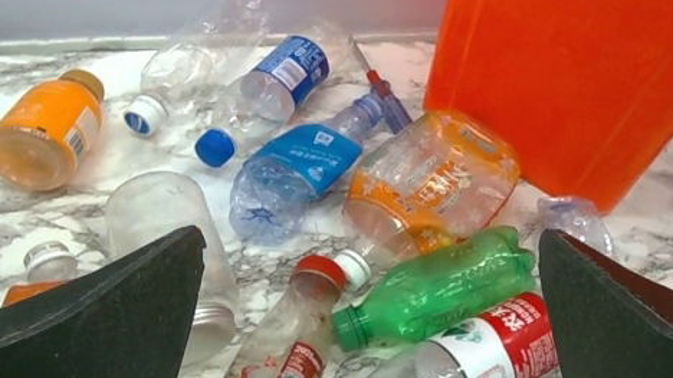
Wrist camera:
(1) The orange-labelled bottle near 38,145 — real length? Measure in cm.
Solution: 11.7 centimetres
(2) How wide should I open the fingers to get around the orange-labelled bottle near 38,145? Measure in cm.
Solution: 6.6 centimetres
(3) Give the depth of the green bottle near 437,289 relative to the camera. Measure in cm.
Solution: 41.3 centimetres
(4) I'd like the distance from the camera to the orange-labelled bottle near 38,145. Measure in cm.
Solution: 42.3 centimetres
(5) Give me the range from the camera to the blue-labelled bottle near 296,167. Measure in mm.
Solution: 471 millimetres
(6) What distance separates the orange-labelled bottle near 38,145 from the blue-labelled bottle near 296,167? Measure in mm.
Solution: 195 millimetres
